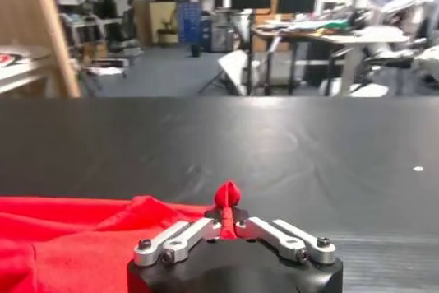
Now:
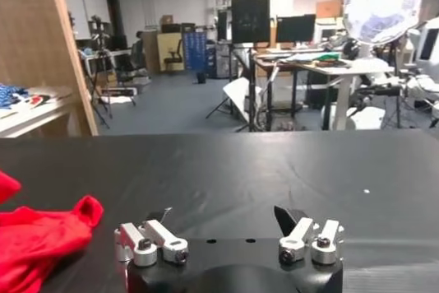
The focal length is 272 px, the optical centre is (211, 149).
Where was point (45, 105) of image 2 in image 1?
[16, 66]
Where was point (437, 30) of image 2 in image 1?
out of view
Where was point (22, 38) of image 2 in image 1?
out of view
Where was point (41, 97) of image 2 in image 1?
[12, 56]
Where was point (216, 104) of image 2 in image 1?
[210, 78]
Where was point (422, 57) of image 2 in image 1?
[436, 27]
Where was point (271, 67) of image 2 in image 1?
[271, 37]
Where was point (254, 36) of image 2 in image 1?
[255, 1]
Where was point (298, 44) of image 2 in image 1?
[298, 15]
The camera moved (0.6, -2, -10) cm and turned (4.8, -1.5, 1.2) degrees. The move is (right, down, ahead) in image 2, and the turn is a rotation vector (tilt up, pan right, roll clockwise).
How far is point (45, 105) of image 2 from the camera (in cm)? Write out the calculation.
Match in image 1: (16, 66)
Lens distortion: small
Without the rotation = (16, 66) rotated by (-4.8, 1.5, -1.2) degrees = (29, 95)
Parallax in x = 29 - 45 = -16 px
Pixels from centre = 29 - 211 = -182 px
Depth = (focal length · move right - pixels from centre · move ahead) / parallax = (272 · 0.6 - (-182) · (-10)) / (-16) = (163.2 - 1820) / (-16) = -1656.8 / (-16) = 103.5 cm
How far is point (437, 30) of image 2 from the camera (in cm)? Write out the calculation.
Match in image 1: out of view, so can't triangulate
Estimated depth ≈ 144.1 cm
